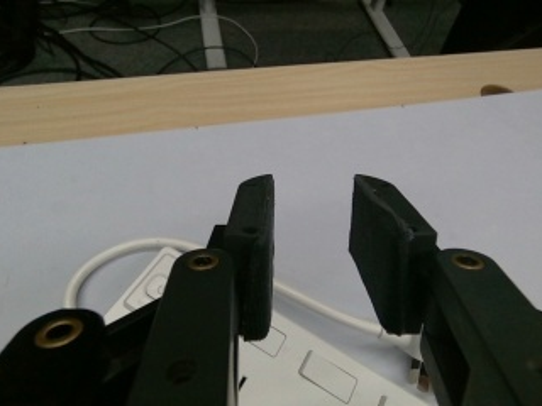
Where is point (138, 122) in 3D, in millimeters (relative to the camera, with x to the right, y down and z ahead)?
(-119, -73, 337)

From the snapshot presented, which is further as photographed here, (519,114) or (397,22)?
(397,22)

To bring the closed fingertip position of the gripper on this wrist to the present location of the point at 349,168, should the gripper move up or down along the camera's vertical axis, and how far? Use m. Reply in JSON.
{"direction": "up", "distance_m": 0.036}

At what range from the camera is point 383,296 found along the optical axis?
0.083 metres

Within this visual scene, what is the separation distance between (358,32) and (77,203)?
1459mm

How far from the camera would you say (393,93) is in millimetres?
385

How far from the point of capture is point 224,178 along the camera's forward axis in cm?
28.8

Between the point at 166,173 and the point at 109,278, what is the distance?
0.089 metres

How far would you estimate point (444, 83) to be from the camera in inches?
15.70

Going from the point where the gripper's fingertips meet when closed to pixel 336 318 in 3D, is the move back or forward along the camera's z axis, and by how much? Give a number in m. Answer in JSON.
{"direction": "forward", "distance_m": 0.099}

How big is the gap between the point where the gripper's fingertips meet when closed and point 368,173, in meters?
0.203

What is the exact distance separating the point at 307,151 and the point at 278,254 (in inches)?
3.89

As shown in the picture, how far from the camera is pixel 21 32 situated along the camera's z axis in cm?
106.1

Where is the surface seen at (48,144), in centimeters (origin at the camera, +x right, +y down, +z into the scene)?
(-17.2, -4.5, 29.2)

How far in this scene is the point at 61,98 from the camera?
34.6 cm

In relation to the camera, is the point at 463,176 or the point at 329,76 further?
the point at 329,76

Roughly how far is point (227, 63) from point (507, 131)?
1.091 metres

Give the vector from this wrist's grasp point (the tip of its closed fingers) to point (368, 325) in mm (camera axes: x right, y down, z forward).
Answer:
(42, 64, 98)

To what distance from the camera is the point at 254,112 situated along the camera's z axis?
1.163 feet

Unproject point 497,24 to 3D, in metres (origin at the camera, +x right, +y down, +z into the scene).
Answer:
(0.654, -0.517, 1.025)

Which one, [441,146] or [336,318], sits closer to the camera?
[336,318]

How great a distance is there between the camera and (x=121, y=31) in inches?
52.20

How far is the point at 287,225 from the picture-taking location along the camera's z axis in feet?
0.882

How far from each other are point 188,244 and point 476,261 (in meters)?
0.201

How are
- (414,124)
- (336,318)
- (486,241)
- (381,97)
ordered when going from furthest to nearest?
(381,97) > (414,124) > (486,241) > (336,318)

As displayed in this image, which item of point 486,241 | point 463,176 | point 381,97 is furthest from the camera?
point 381,97

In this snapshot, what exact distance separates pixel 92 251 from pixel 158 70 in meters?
1.127
